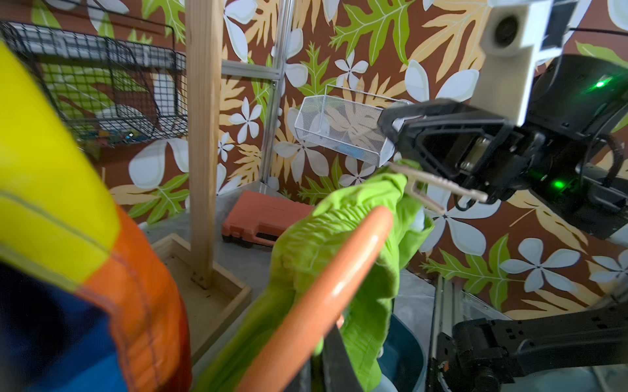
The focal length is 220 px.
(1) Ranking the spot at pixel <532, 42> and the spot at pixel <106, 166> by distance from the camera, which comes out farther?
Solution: The spot at pixel <106, 166>
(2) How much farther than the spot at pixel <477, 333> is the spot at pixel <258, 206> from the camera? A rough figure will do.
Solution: 285 millimeters
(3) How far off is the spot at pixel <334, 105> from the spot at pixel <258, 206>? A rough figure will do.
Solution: 381 millimeters
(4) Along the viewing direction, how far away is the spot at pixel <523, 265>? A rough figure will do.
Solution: 573 millimeters
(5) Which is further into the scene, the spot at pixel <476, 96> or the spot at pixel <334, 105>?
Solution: The spot at pixel <334, 105>
